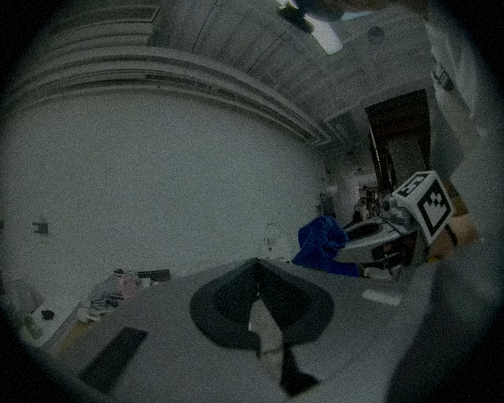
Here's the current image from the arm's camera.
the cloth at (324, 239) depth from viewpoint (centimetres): 14
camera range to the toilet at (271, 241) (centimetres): 144
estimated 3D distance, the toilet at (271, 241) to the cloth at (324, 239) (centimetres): 139
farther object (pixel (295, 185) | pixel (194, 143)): pixel (295, 185)
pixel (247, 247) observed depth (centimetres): 132
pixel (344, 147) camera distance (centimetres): 264
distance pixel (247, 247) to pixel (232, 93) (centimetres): 198
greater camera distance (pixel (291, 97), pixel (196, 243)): pixel (291, 97)
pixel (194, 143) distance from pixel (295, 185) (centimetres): 165
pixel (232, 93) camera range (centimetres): 124
